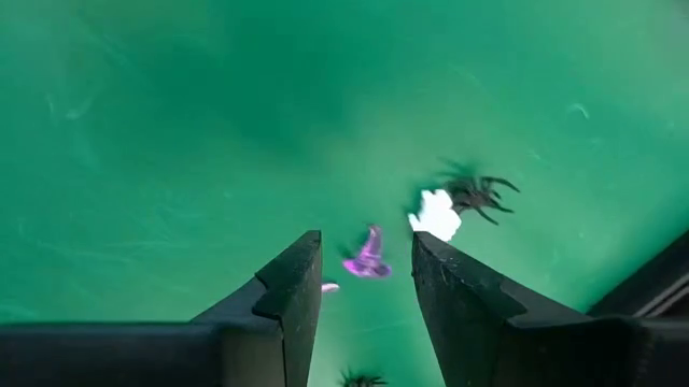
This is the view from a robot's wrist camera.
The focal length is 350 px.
Would the centre of the photo get closer to the black spider if the black spider were nudged slightly leftward?
Yes.
Would the black spider get closer to the centre if the camera's view shifted left?
No.
